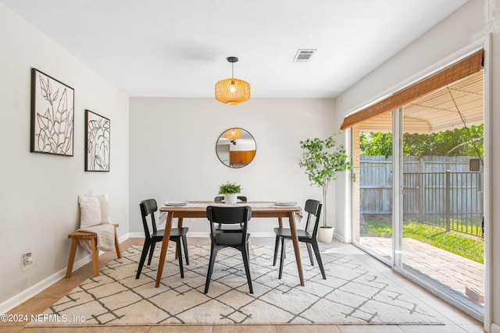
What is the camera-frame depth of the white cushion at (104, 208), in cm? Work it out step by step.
Edges: (102, 194), (106, 223)
True size across the line of sight ≈ 37.0 cm
Size in the image = √((106 - 102)² + (223 - 194)²) = 29 px
Focal length ≈ 290 px
Depth = focal length × true size / size in the image = 290 × 37.0 / 29 = 370.0 cm
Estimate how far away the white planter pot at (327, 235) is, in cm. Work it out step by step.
Edges: (326, 226), (326, 243)
True size across the line of sight ≈ 26.7 cm
Size in the image = 243 - 226 = 17 px
Depth = focal length × true size / size in the image = 290 × 26.7 / 17 = 455.5 cm
